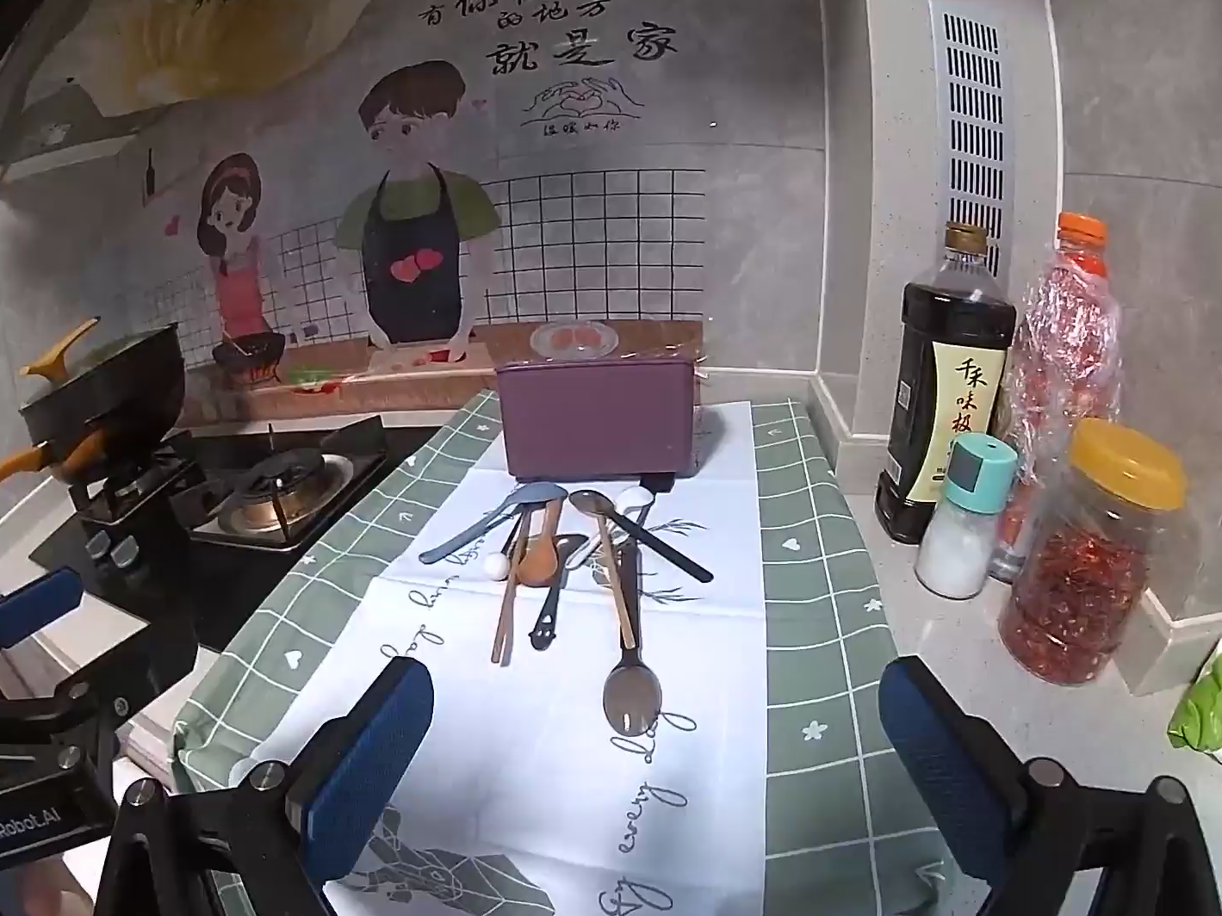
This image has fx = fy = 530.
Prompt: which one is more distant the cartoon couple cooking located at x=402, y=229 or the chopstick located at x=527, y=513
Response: the cartoon couple cooking

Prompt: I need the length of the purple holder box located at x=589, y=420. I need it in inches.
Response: 7.0 in

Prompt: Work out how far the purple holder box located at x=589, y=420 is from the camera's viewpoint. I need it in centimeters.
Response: 48.2 cm

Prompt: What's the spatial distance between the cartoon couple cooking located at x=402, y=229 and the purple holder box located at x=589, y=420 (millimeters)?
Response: 424 mm

